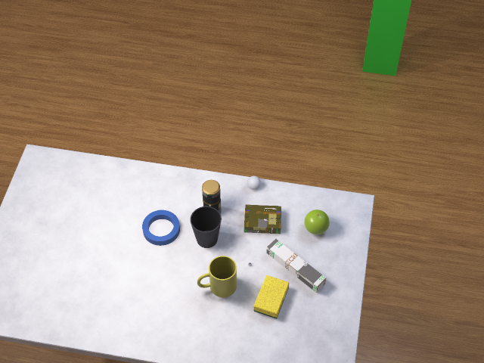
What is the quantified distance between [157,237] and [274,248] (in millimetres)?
344

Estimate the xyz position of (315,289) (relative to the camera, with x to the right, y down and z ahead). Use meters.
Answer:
(0.208, 0.304, 2.387)

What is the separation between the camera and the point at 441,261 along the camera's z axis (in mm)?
3295

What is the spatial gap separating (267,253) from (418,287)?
0.981m

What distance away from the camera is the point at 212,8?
4.132 metres

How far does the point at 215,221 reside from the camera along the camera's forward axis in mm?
2476

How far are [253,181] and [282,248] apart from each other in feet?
0.815

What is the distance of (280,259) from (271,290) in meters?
0.106

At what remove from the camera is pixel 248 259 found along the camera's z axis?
8.083 ft

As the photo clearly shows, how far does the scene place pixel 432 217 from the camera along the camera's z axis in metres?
3.414

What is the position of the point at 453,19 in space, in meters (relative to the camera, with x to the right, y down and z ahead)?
(1.021, -0.784, 4.084)

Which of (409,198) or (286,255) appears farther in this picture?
(409,198)

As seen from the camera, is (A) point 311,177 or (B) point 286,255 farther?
(A) point 311,177

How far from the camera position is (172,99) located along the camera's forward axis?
3.789 m

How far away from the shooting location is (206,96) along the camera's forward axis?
149.55 inches

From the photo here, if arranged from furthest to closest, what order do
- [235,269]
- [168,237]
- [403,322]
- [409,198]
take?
1. [409,198]
2. [403,322]
3. [168,237]
4. [235,269]

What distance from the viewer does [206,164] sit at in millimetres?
3575

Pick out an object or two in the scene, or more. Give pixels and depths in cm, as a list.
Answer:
- can (212, 194): 244.2 cm
